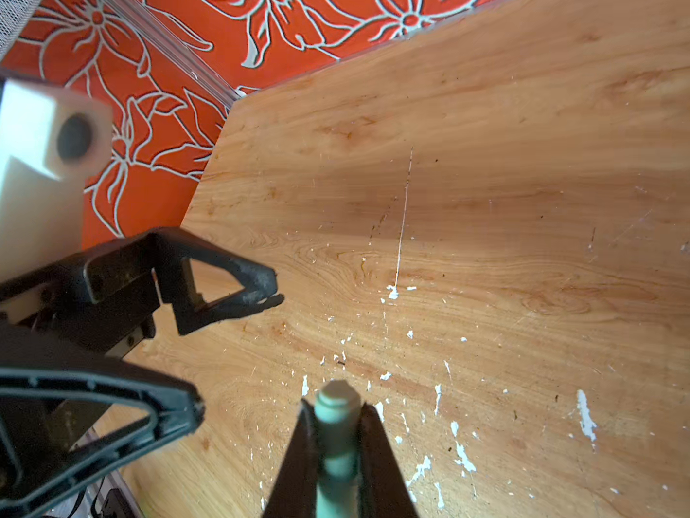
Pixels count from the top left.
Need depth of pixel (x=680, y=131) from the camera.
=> 24.9 centimeters.
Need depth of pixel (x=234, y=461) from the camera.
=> 39.8 centimeters.
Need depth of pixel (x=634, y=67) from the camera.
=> 28.2 centimeters.
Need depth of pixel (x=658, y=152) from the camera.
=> 25.3 centimeters.
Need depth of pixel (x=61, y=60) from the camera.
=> 56.5 centimeters.
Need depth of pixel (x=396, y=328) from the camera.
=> 33.4 centimeters.
